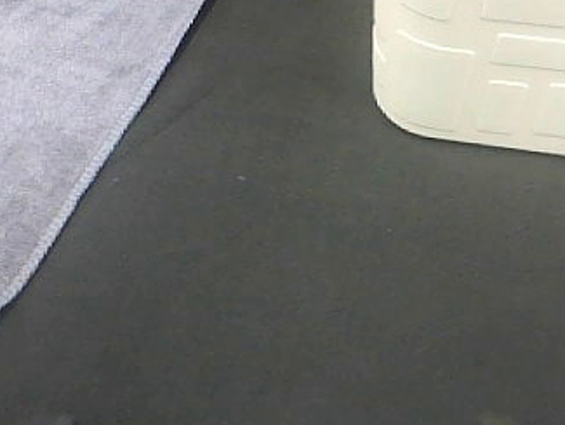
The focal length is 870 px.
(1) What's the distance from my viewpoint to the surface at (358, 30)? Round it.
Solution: In this image, the depth of the surface at (358, 30) is roughly 19 in.
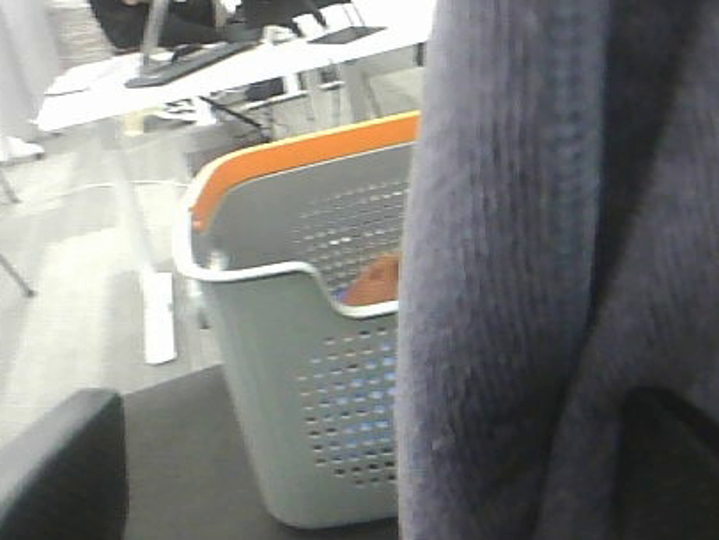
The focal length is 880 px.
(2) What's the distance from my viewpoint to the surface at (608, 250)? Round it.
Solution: In this image, the depth of the surface at (608, 250) is roughly 4 in.
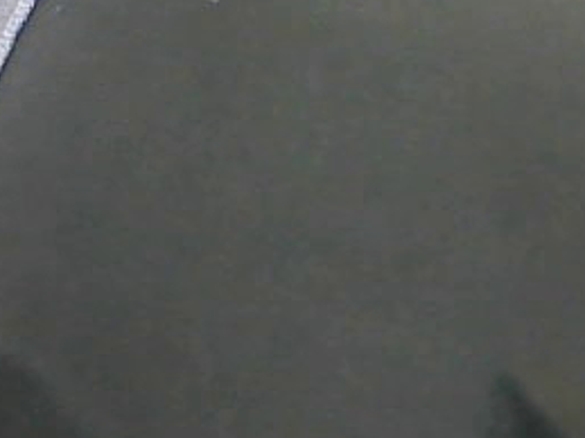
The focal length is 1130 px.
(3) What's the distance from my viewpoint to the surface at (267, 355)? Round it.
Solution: In this image, the depth of the surface at (267, 355) is roughly 15 in.
